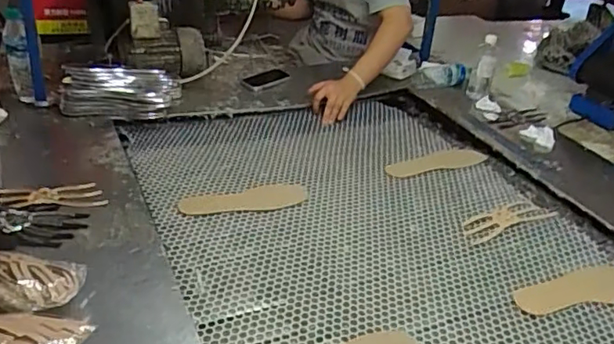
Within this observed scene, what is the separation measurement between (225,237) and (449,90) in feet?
2.904

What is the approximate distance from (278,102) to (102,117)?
45.8 centimetres

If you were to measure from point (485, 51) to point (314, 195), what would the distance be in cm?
67.4

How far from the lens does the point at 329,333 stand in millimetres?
880

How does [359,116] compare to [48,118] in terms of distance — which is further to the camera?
[359,116]

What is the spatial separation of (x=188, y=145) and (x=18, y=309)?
0.684 meters

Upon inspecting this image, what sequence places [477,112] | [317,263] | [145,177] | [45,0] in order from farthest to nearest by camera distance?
[45,0] → [477,112] → [145,177] → [317,263]

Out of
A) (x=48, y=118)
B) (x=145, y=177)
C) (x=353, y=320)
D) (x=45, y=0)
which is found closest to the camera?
(x=353, y=320)

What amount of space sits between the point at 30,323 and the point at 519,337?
2.360ft

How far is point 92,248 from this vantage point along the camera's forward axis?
0.938 metres

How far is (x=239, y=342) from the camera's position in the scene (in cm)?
84.7

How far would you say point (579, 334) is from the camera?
36.12 inches

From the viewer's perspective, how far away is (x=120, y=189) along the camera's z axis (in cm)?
109.8

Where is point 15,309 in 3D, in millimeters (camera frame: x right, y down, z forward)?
(-378, 179, 739)

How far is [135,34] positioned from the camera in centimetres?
149.8

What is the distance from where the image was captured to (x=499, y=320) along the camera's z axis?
0.937 metres

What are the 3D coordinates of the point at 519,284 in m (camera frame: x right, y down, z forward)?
(0.374, 0.199, 1.003)

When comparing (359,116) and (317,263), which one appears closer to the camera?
(317,263)

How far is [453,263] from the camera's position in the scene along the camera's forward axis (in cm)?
104.5

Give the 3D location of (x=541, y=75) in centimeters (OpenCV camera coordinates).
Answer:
(74.5, -30.7, 181.0)

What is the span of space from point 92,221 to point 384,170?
64.2 cm

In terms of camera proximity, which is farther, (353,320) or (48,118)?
(48,118)

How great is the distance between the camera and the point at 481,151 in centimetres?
138.5
